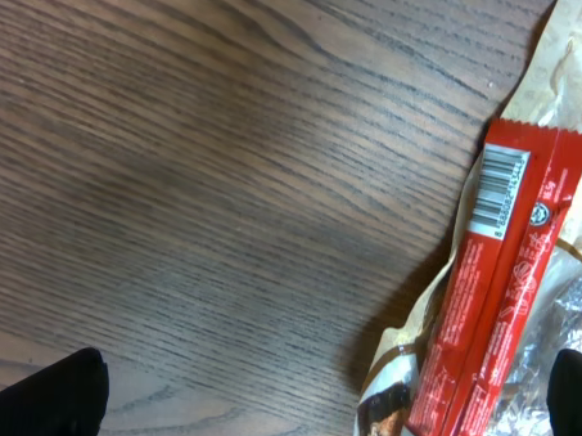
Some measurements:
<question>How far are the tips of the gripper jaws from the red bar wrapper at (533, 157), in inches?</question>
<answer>4.2in.</answer>
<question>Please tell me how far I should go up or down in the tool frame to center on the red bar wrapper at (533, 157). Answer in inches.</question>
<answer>1.2in up.</answer>
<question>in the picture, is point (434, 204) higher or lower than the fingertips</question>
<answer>Higher.</answer>
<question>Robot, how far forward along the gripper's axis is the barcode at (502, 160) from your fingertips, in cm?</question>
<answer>7.4cm.</answer>
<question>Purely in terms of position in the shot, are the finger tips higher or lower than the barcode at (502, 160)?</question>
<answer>Lower.</answer>
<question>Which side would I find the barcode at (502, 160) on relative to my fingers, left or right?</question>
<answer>Right.</answer>
